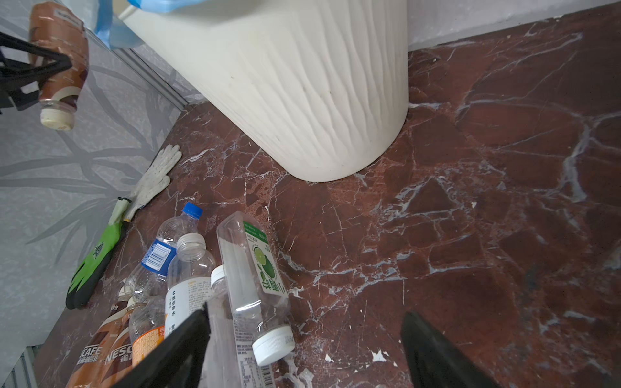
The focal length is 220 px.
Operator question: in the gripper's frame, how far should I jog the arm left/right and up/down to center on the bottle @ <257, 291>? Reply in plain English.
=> It's 0.043 m to the left and 0.095 m down.
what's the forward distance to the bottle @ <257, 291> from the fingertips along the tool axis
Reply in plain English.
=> Roughly 0.097 m ahead of the tips.
